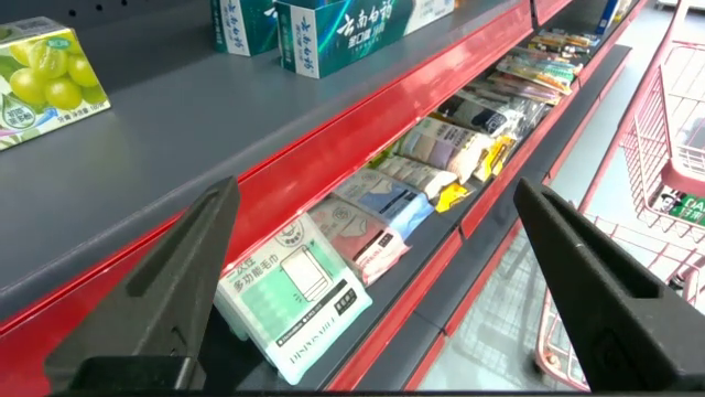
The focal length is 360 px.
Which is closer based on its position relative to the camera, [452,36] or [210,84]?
[210,84]

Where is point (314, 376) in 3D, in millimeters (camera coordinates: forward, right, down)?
(512, -53, 244)

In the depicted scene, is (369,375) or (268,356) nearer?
(268,356)

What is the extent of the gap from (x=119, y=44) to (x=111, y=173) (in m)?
0.216

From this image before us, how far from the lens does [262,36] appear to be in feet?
0.971

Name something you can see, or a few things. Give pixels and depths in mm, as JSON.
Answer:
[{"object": "green grape-print box", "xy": [44, 66], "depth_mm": 205}]

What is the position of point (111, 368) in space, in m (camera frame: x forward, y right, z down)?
(0.065, -0.043, 0.029)

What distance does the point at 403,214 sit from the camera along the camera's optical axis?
68.8 cm

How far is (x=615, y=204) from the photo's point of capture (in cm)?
160.5

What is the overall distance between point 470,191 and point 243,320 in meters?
0.544

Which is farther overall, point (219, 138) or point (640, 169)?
point (640, 169)

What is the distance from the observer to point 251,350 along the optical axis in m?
0.539

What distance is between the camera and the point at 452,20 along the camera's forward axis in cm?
35.2

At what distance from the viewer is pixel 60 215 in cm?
16.3

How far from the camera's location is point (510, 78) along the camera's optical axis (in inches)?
45.76

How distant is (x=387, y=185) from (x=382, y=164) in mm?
87

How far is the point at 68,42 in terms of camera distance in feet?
0.688

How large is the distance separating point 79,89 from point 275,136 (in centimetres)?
13.0
